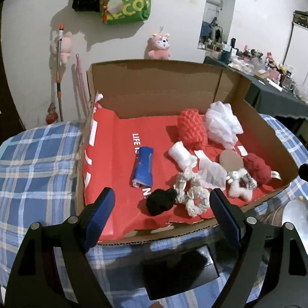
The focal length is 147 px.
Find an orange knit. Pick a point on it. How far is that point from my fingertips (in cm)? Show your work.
Where the fingertips would meet: at (161, 189), depth ≈ 13.1 cm
Orange knit: at (191, 129), depth ≈ 25.3 cm
Ahead = object depth - fingertip depth = 25.3 - 13.1 = 12.2 cm
Right of the fingertips ≈ 5.4 cm
Down from the fingertips ≈ -7.3 cm
Distance = √(ahead² + right² + down²) = √(12.2² + 5.4² + (-7.3)²) = 15.2 cm
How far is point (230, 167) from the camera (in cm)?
24.5
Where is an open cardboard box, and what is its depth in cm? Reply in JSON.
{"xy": [167, 78], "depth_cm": 27.4}
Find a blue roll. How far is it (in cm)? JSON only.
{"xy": [142, 166], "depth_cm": 22.0}
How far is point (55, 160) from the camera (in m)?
0.225
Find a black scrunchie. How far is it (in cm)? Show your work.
Pixel: (161, 201)
Edges: (146, 207), (177, 193)
Size in the image = √((177 - 146)² + (207 - 193)²) = 34 px
Actual size ≈ 4.3 cm
Distance from the camera = focal length · actual size / size in the image = 147 · 4.3 / 34 = 18.6 cm
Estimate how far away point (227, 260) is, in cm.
14.6
